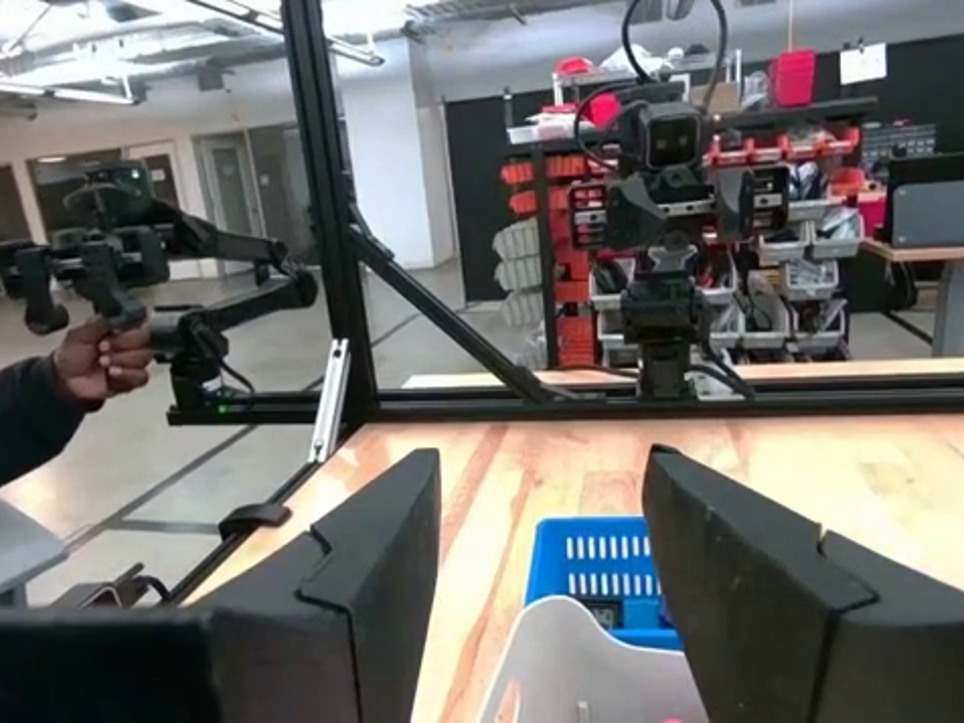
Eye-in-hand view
Figure out the three-component gripper-frame offset to the blue basket at pixel column 592, row 561. (in meters) 0.062 meters right, 0.208 meters down, 0.247 meters forward.
